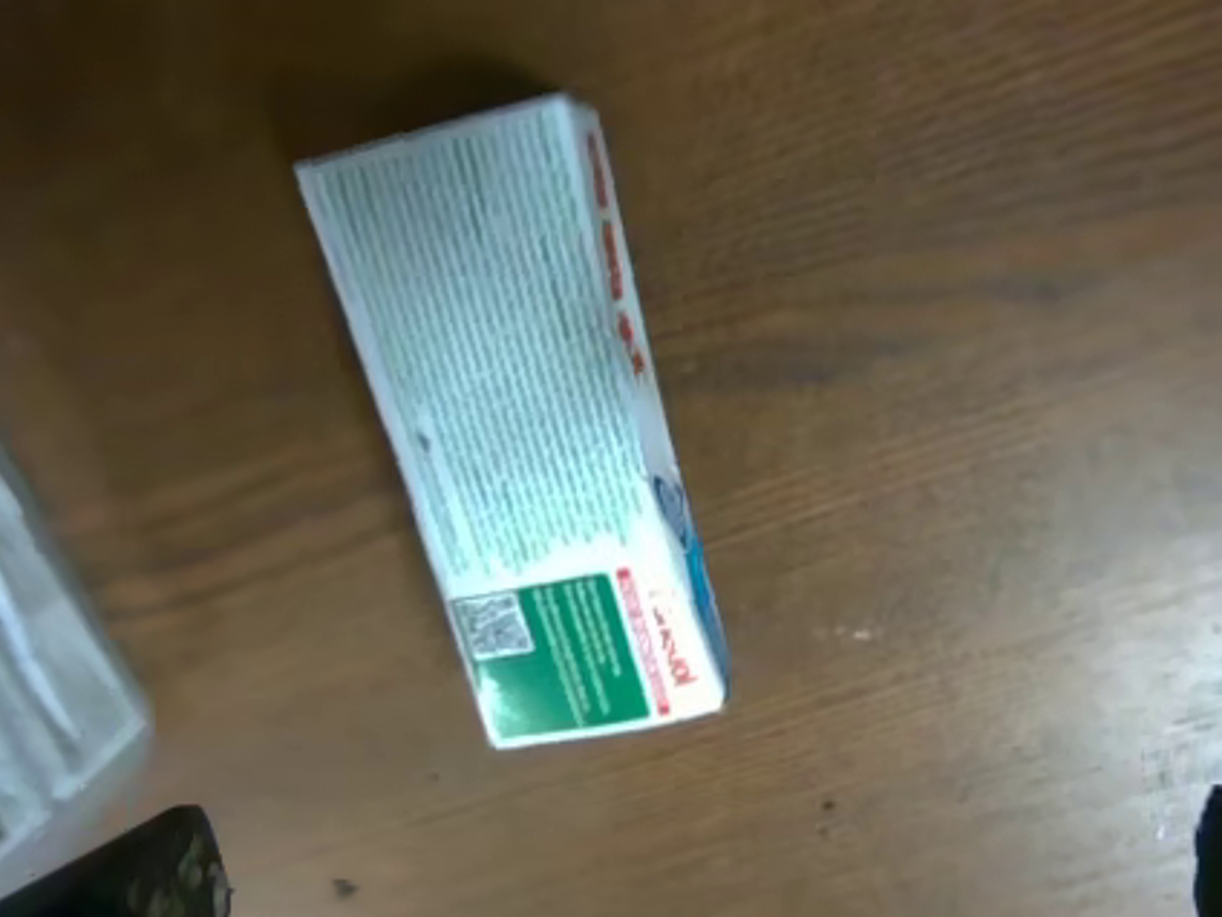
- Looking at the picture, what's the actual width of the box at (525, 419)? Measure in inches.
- roughly 2.1 in
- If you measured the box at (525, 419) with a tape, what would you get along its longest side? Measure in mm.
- roughly 120 mm
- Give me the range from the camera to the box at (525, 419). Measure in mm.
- roughly 173 mm
